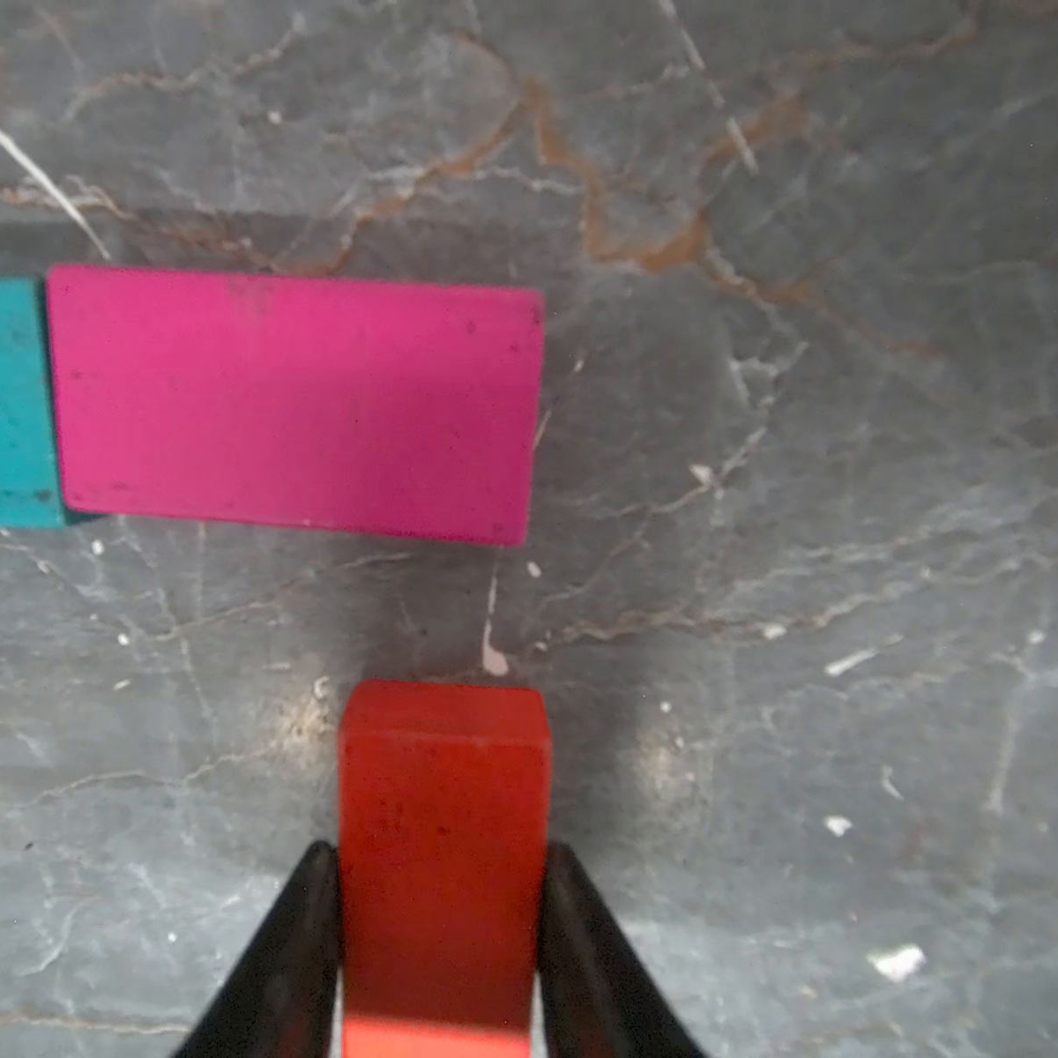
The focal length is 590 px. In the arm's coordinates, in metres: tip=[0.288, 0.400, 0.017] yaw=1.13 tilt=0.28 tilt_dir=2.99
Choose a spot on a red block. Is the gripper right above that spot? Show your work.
Red block: at (444, 823)
Spot straight below the gripper: (456, 868)
Offset right in the picture ~ -0.001 m
Offset up in the picture ~ 0.017 m
Picture right, in the arm's axes = (cos(yaw), sin(yaw)) = (cos(1.13), sin(1.13)) = (0.427, 0.904)
Picture up, in the arm's axes = (-sin(yaw), cos(yaw)) = (-0.904, 0.427)
Move = offset right * picture right + offset up * picture up = -0.001 * (0.427, 0.904) + 0.017 * (-0.904, 0.427) = (-0.016, 0.006) m
New position = tip + move = (0.288, 0.400) + (-0.016, 0.006) = (0.272, 0.406) m
Length of the move = sqrt((-0.016)**2 + 0.006**2) = 0.017 m
Lined up (within 0.02 m)? 0.017 < 0.02, so yes
